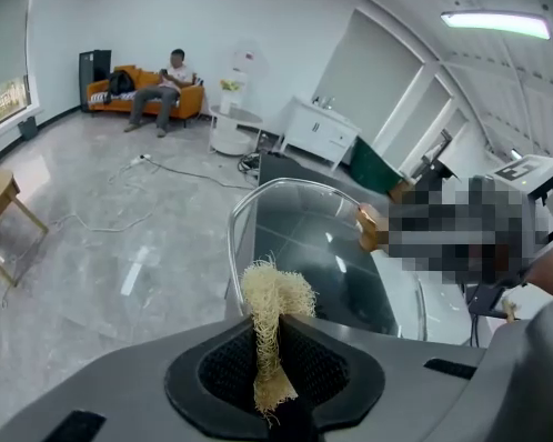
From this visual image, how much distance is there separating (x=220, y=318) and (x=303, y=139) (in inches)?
95.61

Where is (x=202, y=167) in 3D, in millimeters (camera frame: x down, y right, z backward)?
(-519, -691, -1489)

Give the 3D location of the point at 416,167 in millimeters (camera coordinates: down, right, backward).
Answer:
(-1324, 3327, -3322)

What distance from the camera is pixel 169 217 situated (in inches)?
38.95

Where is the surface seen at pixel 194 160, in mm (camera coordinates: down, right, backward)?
(-606, -792, -1517)

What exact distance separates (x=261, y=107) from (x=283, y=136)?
1.877ft

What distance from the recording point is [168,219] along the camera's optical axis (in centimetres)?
97.6

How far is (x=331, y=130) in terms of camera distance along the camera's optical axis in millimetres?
2271

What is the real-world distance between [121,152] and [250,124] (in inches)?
50.91

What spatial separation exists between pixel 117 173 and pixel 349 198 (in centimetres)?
165.0

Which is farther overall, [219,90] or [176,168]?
[219,90]

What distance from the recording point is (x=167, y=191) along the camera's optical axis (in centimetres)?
112.5

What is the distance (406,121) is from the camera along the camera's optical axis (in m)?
2.560

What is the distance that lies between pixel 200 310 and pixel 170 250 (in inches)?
15.11

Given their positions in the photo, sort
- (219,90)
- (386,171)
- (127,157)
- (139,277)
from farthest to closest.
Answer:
(386,171), (219,90), (127,157), (139,277)

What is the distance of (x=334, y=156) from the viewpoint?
2565 mm

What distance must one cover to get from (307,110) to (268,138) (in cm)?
69.3

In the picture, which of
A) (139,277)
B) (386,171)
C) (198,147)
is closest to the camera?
(139,277)

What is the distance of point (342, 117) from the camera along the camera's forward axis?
97.46 inches

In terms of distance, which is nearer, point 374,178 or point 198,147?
point 198,147

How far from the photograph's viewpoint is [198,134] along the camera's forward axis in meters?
1.917

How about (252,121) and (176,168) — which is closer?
(176,168)

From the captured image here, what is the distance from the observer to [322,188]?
29.5 cm
